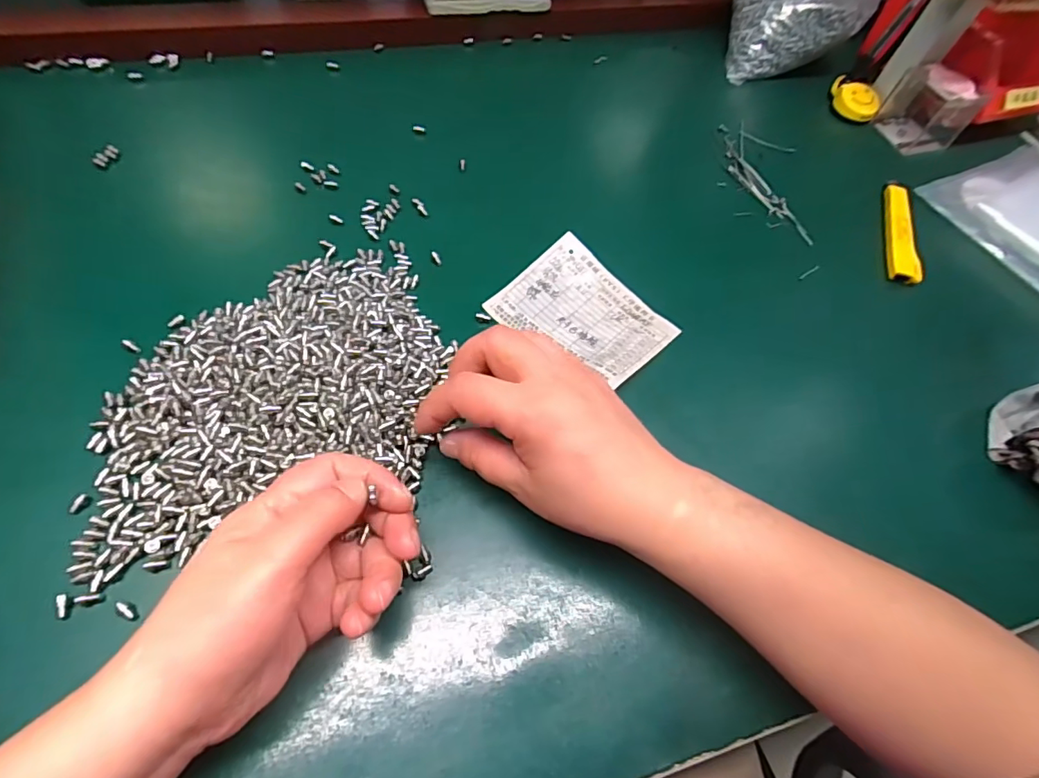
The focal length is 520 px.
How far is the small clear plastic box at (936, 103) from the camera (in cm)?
51.1
